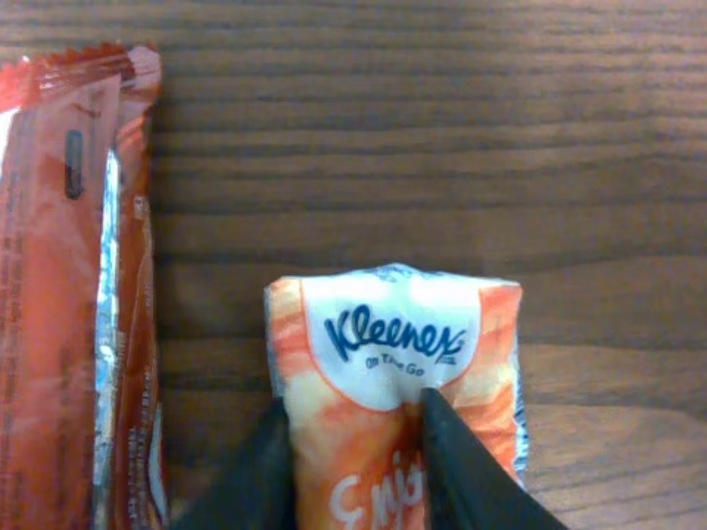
- depth reading for pixel (152, 127): 11.4 centimeters
- the red-orange candy bar at (28, 295) depth from viewpoint: 7.8 centimeters
- pixel (607, 200) compared to pixel (95, 405), nearer: pixel (95, 405)
- true distance pixel (607, 200) to the red-orange candy bar at (28, 295): 13.4 centimeters
- true distance pixel (95, 405) to pixel (277, 142): 7.1 centimeters
- more distant: pixel (420, 442) or pixel (277, 142): pixel (277, 142)
- range to pixel (667, 457): 12.4 centimeters
- spatial distance pixel (420, 442) to pixel (152, 127): 9.3 centimeters
